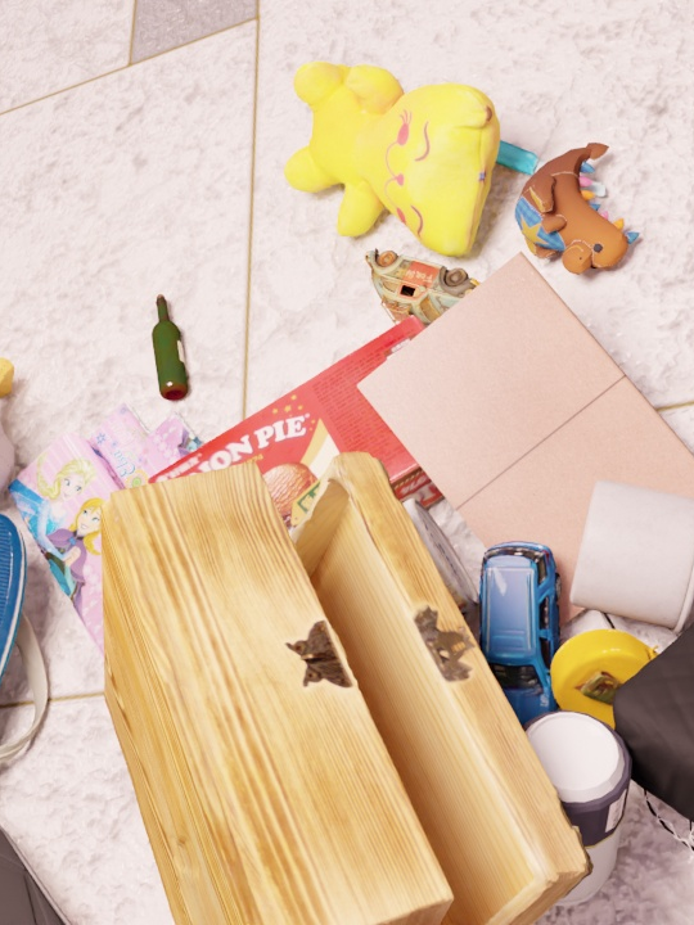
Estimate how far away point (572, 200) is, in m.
0.828
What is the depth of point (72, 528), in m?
0.927
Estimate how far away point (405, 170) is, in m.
0.893
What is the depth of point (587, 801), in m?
0.636
